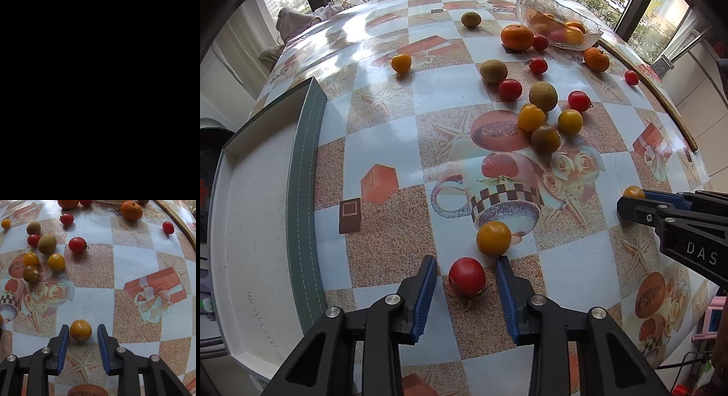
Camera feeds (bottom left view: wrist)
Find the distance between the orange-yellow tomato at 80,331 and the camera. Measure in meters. The orange-yellow tomato at 80,331 sits about 0.111 meters away.
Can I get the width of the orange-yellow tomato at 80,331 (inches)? Looks like 0.9 inches.
